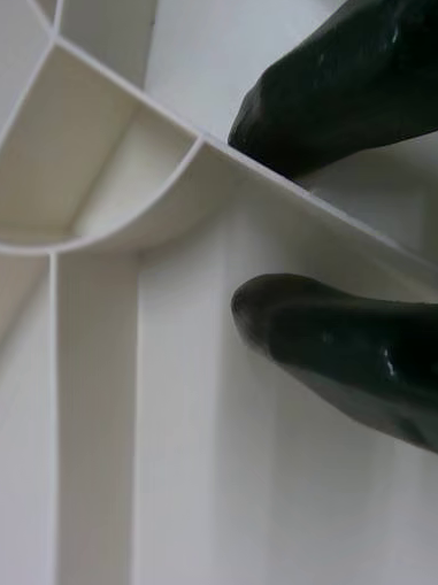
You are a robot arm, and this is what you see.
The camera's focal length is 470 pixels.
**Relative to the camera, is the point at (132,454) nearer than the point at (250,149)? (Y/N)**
N

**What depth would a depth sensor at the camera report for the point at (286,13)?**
98 mm

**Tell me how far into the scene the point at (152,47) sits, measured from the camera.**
105 mm

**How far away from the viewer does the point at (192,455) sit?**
129 mm

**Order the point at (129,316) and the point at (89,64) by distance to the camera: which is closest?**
The point at (89,64)

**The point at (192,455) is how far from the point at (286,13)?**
112 mm

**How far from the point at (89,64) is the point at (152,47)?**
28 mm

